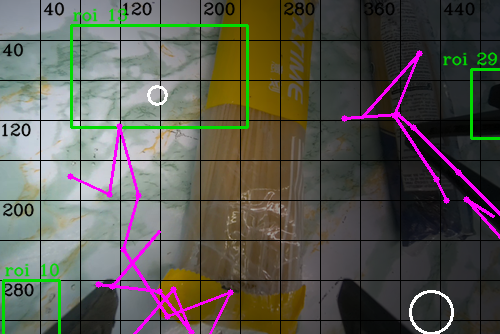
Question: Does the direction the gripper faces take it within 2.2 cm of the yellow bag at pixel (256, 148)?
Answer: No.

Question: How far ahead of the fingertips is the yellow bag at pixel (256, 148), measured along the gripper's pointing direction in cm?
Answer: 6.7

